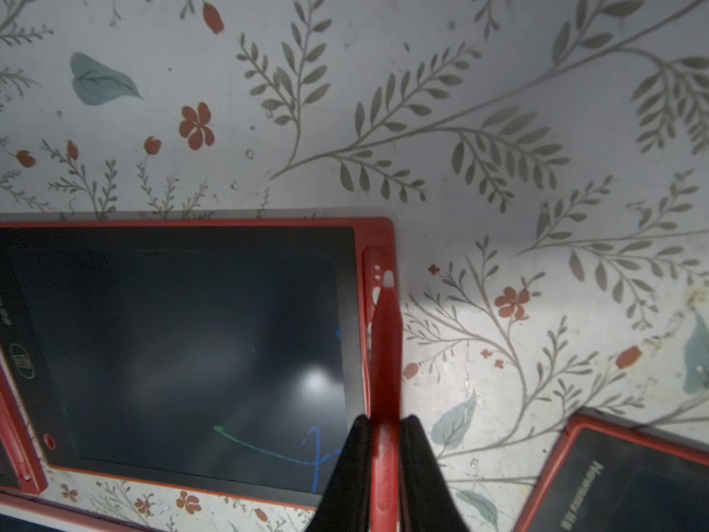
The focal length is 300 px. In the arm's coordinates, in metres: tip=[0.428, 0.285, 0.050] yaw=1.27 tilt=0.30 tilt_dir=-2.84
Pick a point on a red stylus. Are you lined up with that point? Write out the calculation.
Red stylus: pixel (384, 444)
Spot straight below the gripper: (392, 433)
Error right in the picture ≈ -0.001 m
Error up in the picture ≈ 0.003 m
Picture right, in the arm's axes = (cos(yaw), sin(yaw)) = (cos(1.27), sin(1.27)) = (0.296, 0.955)
Picture up, in the arm's axes = (-sin(yaw), cos(yaw)) = (-0.955, 0.296)
Move = error right · picture right + error up · picture up = -0.001 · (0.296, 0.955) + 0.003 · (-0.955, 0.296) = (-0.003, 0.000) m
Target = tip + move = (0.428, 0.285) + (-0.003, 0.000) = (0.425, 0.285) m
Length of the move = √((-0.003)² + 0.000²) = 0.003 m
Lined up (within 0.02 m)? 0.003 < 0.02, so yes
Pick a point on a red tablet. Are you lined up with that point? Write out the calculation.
Red tablet: pixel (183, 336)
Spot straight below the gripper: (392, 433)
Error right in the picture ≈ -0.108 m
Error up in the picture ≈ 0.005 m
Picture right, in the arm's axes = (cos(yaw), sin(yaw)) = (cos(1.27), sin(1.27)) = (0.296, 0.955)
Picture up, in the arm's axes = (-sin(yaw), cos(yaw)) = (-0.955, 0.296)
Move = error right · picture right + error up · picture up = -0.108 · (0.296, 0.955) + 0.005 · (-0.955, 0.296) = (-0.037, -0.102) m
Target = tip + move = (0.428, 0.285) + (-0.037, -0.102) = (0.391, 0.183) m
Length of the move = √((-0.037)² + (-0.102)²) = 0.109 m
Lined up (within 0.02 m)? 0.109 ≥ 0.02, so no
